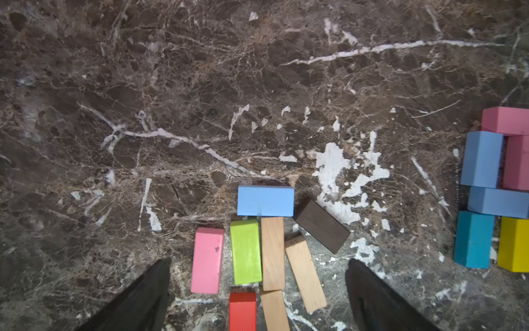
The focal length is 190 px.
(1) Sanity check: how long is the spare light blue block at 265,200 really?
Solution: About 60 millimeters.
(2) What's the z-distance of the red block at 242,311 from the camera?
Solution: The depth is 199 millimeters.
(3) Hey, how wide's the green block at 246,251?
Solution: 30 millimeters
(4) In the real world, how wide is the tan block at 273,254?
Solution: Roughly 24 millimeters.
(5) Edge to edge, how wide is the spare pink block at 207,261?
Solution: Approximately 29 millimeters.
